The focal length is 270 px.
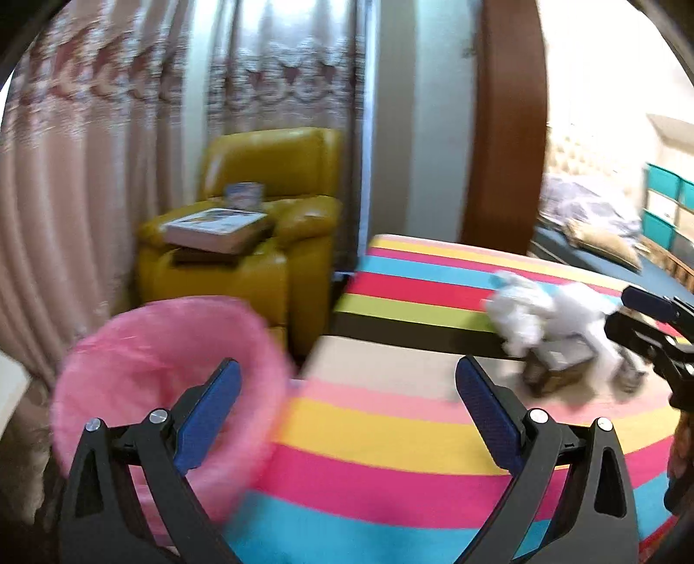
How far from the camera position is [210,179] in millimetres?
1331

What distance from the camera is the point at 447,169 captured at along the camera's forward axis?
0.889m

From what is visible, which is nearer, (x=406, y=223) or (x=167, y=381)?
(x=167, y=381)

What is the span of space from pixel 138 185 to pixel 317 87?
121.0 centimetres

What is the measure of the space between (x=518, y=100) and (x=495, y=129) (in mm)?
146

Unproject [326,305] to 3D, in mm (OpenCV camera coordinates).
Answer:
(-93, 72, 1064)

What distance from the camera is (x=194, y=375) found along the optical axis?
26.8 centimetres

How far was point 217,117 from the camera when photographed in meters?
1.382

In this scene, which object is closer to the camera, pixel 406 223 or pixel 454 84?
pixel 454 84

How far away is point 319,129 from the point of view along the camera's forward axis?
1.365 metres

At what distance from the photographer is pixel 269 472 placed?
0.146 metres

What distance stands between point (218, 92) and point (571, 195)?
246.8 cm

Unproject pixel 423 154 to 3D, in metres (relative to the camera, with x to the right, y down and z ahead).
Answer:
(0.371, -0.666, 1.194)

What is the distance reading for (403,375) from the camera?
231 mm

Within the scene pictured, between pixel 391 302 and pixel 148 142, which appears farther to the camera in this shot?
pixel 148 142

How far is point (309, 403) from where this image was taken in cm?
20.3

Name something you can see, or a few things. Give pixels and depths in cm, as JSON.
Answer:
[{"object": "pink-lined bin", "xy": [169, 378], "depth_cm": 25.2}]

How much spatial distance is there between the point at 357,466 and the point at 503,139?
82.9 centimetres
